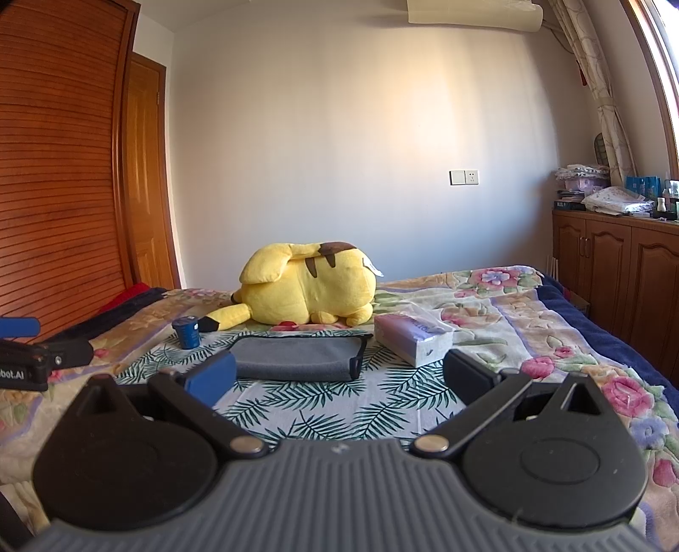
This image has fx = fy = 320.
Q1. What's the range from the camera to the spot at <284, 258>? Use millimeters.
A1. Approximately 853 millimeters.

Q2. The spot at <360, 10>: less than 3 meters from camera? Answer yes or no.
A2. yes

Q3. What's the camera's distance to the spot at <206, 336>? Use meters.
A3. It's about 0.741 meters away.

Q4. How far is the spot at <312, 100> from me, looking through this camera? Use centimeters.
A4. Maybe 168.2 centimeters.

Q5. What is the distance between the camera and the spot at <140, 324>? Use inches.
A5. Roughly 31.6 inches.

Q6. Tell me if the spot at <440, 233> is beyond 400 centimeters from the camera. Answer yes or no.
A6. no

